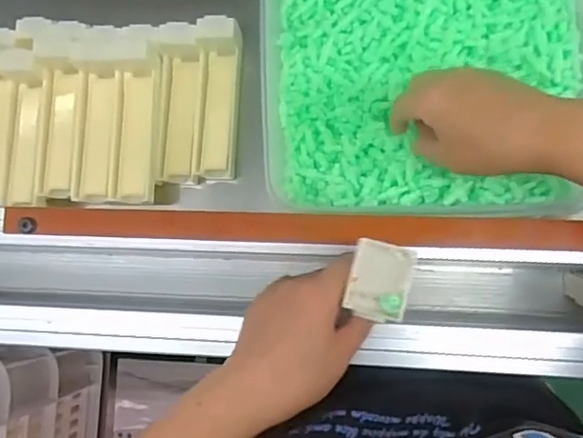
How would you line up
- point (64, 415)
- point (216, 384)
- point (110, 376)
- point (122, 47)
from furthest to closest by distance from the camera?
point (110, 376) > point (64, 415) > point (122, 47) > point (216, 384)

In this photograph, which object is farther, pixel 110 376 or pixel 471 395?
pixel 110 376

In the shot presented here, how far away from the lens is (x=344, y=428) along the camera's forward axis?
30.9 centimetres

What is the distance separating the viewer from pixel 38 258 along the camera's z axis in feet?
1.745

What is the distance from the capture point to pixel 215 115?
513mm

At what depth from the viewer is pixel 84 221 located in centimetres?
39.3

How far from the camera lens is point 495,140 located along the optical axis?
0.323 metres

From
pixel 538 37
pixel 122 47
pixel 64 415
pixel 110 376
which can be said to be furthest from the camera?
pixel 110 376

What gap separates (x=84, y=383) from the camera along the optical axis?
67.0 cm

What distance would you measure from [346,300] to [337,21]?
245 mm

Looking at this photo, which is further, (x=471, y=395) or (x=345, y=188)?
(x=345, y=188)

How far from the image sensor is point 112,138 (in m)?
0.487

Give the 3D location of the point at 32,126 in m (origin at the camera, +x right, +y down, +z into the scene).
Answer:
(-0.241, -0.086, 0.497)

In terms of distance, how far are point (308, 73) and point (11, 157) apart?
0.935 ft

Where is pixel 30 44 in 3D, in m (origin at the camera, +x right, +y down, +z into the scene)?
(-0.236, -0.158, 0.483)

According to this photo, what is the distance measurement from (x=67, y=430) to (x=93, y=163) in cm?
33.5

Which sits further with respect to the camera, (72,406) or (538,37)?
(72,406)

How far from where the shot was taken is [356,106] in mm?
458

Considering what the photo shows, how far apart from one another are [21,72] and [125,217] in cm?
20.8

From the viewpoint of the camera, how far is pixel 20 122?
50.0 centimetres

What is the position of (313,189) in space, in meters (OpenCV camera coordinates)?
(0.018, -0.024, 0.442)

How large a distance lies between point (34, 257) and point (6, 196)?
0.073m
